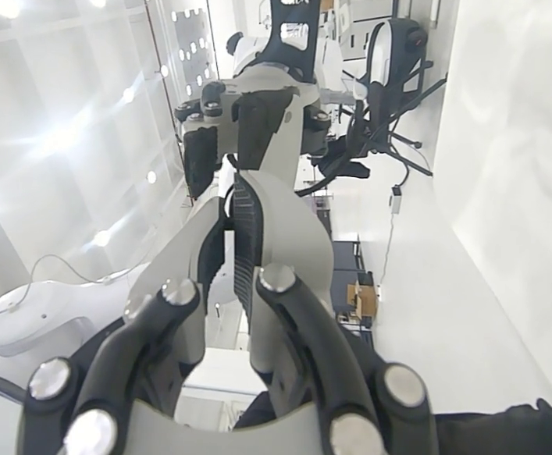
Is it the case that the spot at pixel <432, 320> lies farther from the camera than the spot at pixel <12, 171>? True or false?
False

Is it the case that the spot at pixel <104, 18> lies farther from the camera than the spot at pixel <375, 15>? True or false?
True

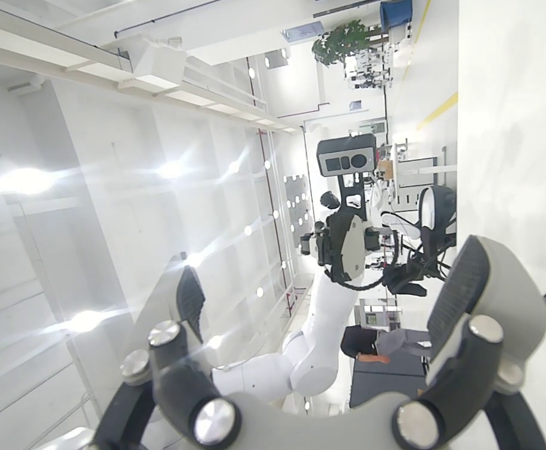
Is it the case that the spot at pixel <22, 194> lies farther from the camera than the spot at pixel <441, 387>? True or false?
True

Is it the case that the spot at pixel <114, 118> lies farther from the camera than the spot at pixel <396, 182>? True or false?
True

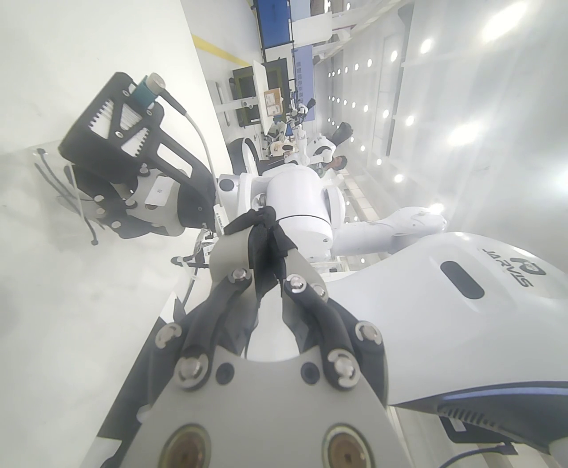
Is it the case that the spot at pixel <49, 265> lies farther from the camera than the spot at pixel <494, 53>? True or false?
False

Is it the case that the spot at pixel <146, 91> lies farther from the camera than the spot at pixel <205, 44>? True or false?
False

